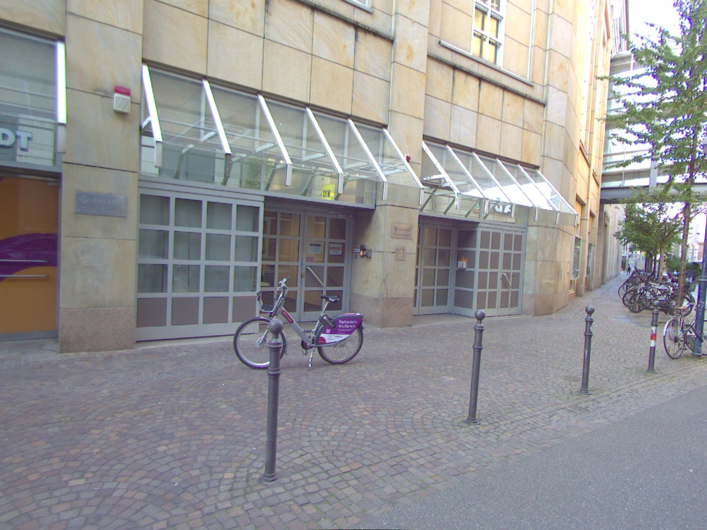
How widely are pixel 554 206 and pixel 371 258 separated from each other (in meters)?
4.77

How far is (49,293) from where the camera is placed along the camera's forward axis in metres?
6.47

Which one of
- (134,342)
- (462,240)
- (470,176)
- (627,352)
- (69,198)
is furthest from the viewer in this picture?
(462,240)

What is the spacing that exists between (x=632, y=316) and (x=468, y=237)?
5.47 m

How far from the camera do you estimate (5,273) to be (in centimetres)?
620

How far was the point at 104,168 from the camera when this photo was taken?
19.1ft

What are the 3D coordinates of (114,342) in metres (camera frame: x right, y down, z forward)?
(-3.24, 1.01, 5.98)

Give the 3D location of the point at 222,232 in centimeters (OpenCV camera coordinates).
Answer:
(-216, -52, 726)

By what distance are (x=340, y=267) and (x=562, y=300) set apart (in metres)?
9.09

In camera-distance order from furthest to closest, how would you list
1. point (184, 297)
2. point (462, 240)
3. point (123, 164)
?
point (462, 240) → point (184, 297) → point (123, 164)

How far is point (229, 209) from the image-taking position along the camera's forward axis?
717 cm

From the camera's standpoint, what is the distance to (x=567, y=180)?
13.6 meters

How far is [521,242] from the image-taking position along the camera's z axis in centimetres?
1184

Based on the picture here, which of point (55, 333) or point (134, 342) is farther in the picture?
point (134, 342)

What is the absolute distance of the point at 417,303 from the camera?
35.2 feet

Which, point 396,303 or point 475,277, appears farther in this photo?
point 475,277

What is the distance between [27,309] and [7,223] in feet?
3.88

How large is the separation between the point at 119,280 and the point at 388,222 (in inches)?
192

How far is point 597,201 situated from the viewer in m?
26.6

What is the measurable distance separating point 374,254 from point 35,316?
5651 millimetres

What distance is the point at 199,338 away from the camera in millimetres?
6938

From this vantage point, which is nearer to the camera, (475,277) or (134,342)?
(134,342)

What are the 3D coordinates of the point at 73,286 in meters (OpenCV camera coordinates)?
(-3.62, 0.27, 5.72)
